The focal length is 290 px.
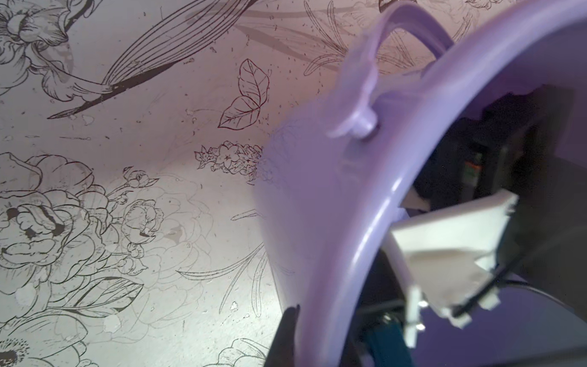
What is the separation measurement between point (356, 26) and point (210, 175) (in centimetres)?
21.1

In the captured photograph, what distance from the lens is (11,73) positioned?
0.707ft

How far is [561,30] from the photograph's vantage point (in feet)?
0.207

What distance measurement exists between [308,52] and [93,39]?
0.587 ft

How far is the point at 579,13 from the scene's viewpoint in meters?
0.061

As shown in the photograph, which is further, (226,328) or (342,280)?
(226,328)

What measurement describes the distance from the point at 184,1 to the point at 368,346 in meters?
0.278

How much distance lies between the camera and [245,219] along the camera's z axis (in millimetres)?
260

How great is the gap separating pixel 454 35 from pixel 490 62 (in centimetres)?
36.0

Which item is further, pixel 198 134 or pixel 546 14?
pixel 198 134

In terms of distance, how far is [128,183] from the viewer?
235 mm

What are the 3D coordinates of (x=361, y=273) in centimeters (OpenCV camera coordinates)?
(1.5, 1.8, 6.2)

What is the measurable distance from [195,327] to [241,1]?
270mm

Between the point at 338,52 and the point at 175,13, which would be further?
the point at 338,52

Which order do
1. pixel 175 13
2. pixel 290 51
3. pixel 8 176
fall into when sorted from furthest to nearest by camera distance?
pixel 290 51
pixel 175 13
pixel 8 176

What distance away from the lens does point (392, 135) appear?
6.1cm

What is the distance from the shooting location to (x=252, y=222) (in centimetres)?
26.2

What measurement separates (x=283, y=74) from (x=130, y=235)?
7.17 inches

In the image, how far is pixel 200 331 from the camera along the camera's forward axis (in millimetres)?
248

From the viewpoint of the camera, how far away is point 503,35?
0.192 feet

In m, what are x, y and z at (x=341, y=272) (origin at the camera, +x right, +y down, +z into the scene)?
(0.010, 0.018, 0.062)

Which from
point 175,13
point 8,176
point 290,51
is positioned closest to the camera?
point 8,176

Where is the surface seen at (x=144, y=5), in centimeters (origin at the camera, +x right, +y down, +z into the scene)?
(-12.3, -13.9, 24.0)
